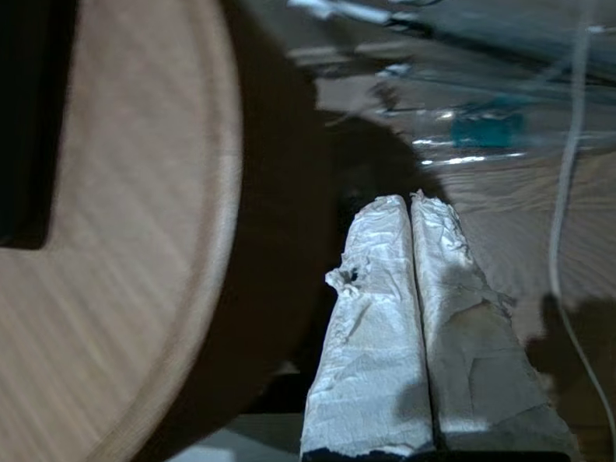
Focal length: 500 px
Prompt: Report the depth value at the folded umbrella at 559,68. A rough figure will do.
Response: 59 cm

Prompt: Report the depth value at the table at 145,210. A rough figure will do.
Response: 25 cm

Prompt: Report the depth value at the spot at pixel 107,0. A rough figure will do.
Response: 26 cm

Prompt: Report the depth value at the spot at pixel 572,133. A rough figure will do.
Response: 66 cm

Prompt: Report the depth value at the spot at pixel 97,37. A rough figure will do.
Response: 26 cm

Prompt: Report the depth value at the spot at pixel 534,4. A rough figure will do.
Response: 59 cm

